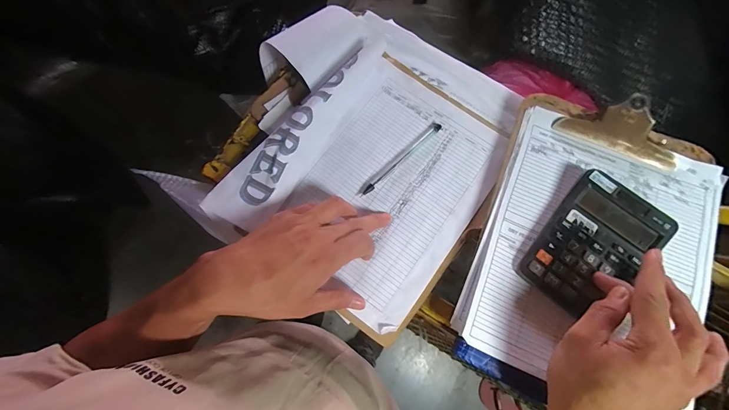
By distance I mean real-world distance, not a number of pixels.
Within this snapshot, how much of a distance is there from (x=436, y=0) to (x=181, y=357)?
66.24 inches

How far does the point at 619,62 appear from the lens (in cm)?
105.9

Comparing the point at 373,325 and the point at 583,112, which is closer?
the point at 373,325

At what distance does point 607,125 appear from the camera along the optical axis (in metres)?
0.385

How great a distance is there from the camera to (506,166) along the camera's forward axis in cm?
37.7

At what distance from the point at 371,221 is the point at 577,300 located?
21.7 centimetres

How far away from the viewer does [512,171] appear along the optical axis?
37.5 cm

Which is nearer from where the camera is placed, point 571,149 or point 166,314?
point 166,314

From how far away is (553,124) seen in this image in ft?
1.292

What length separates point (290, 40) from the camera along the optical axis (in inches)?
15.88

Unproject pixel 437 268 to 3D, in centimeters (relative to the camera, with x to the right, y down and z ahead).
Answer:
(8.1, 7.1, 36.8)

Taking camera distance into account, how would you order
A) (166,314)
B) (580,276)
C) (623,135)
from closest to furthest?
(166,314)
(580,276)
(623,135)

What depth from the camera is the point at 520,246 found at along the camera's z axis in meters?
0.350

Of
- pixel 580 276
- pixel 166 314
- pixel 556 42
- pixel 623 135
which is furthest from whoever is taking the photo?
pixel 556 42

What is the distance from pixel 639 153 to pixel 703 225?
3.89 inches

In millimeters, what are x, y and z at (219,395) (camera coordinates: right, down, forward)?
(-119, 156, 270)

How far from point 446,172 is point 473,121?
0.079 m

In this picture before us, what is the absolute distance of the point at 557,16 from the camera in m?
1.014

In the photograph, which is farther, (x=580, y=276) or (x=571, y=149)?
(x=571, y=149)

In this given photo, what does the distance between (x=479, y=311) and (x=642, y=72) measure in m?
1.255

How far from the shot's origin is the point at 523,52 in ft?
3.552

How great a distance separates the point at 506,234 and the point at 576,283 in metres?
0.079

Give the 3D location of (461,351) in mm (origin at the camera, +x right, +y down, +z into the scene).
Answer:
(96, 146, 327)
